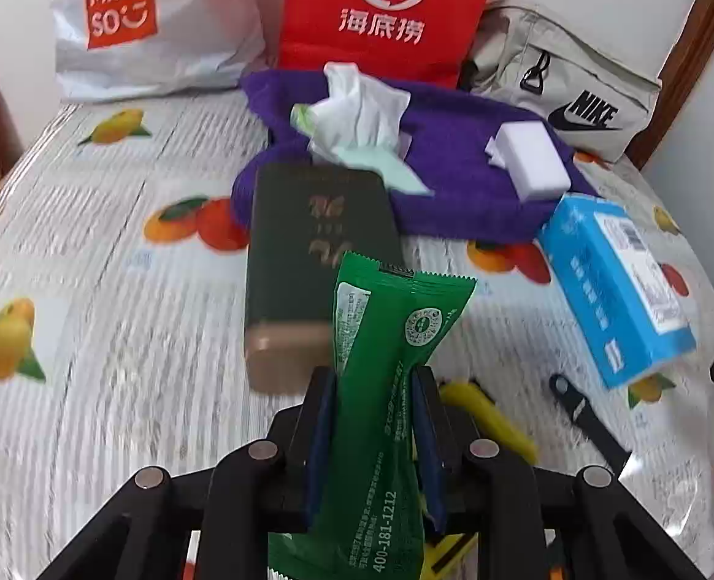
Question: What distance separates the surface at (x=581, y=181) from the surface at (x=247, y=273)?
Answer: 36.6 cm

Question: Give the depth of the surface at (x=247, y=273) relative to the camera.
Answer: 16.9 cm

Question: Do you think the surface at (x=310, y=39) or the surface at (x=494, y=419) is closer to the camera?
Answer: The surface at (x=494, y=419)

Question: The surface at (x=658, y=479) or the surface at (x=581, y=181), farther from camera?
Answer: The surface at (x=581, y=181)

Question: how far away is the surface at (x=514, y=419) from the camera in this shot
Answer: 21.1 cm

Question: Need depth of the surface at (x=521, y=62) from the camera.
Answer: 39.5 cm

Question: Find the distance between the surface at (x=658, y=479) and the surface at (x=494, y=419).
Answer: 18.2 cm

